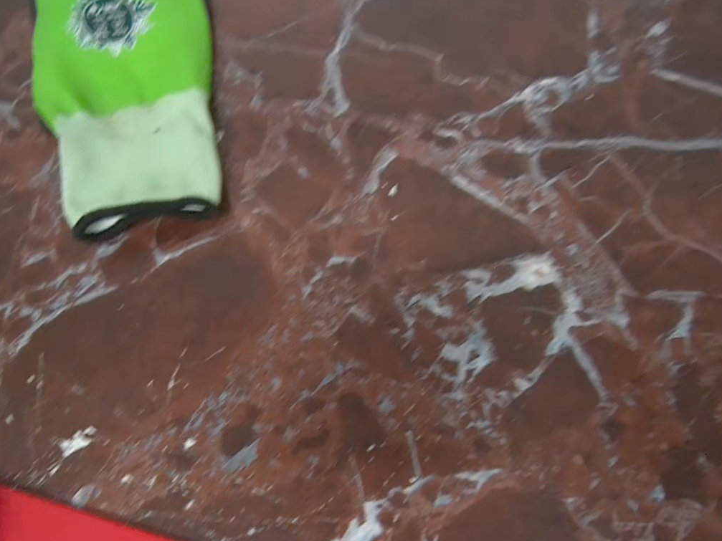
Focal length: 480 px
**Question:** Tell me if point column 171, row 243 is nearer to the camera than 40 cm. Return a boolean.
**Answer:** true

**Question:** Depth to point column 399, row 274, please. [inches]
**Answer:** 10.1 in

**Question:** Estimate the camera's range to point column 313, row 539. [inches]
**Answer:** 8.2 in

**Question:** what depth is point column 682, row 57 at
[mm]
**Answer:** 314 mm

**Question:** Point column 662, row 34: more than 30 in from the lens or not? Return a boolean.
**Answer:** false

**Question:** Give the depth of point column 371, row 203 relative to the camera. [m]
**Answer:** 0.271 m

